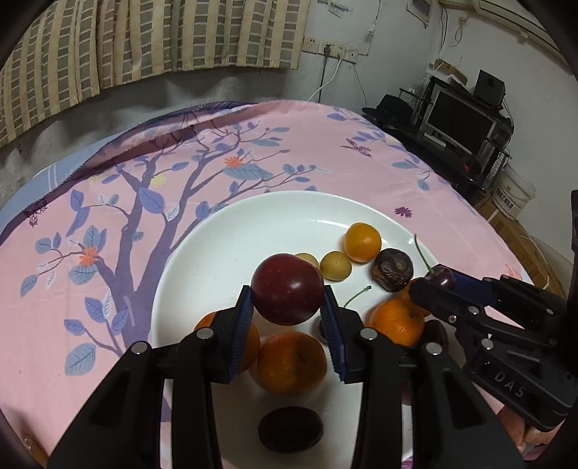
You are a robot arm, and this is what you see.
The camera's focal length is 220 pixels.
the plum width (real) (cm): 4
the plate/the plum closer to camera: plum
